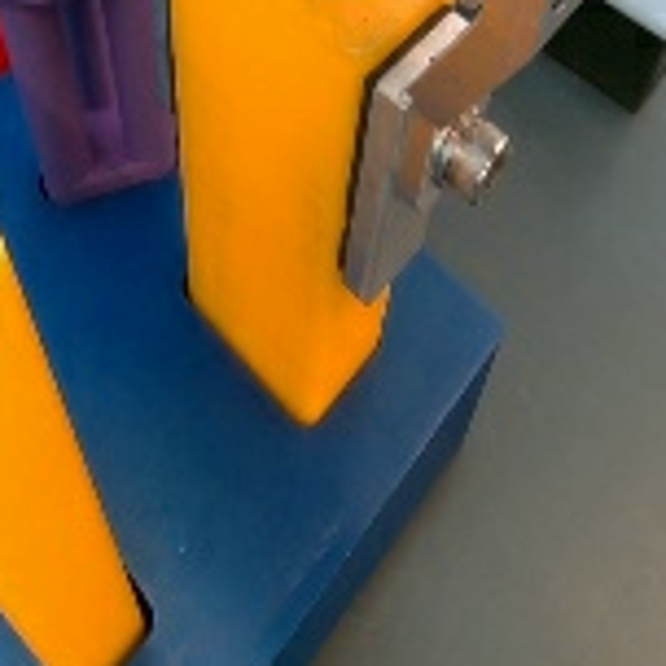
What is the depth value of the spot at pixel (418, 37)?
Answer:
112 millimetres
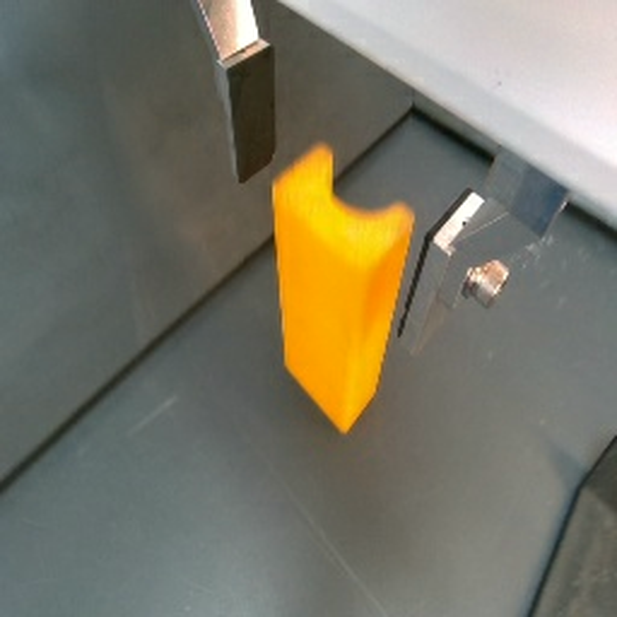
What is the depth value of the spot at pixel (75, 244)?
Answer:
201 millimetres
